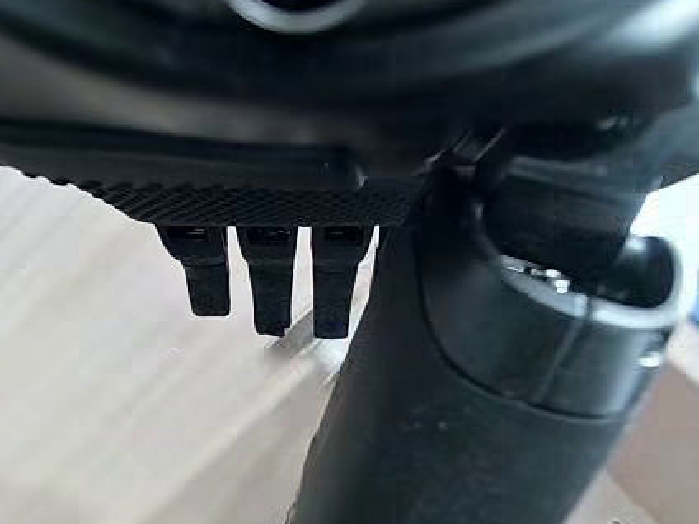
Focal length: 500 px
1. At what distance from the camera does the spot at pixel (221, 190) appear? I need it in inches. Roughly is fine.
3 in
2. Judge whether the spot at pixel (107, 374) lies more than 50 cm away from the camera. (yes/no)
No
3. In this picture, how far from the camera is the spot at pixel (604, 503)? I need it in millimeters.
421 mm
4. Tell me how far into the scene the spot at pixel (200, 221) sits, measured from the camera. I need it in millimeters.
96 mm
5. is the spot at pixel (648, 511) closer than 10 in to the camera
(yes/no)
No
